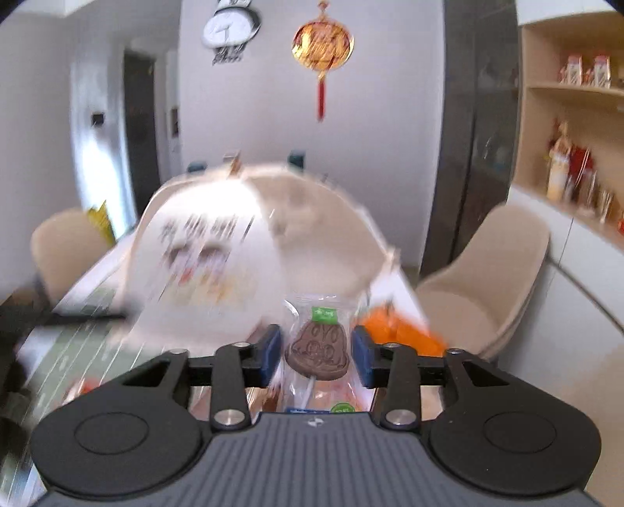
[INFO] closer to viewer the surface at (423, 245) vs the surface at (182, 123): the surface at (182, 123)
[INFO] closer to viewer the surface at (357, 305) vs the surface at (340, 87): the surface at (357, 305)
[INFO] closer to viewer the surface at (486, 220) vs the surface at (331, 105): the surface at (486, 220)
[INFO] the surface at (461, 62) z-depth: 1.3 m
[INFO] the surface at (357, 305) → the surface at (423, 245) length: 1.8 m
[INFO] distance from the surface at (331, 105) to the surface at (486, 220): 1.2 m
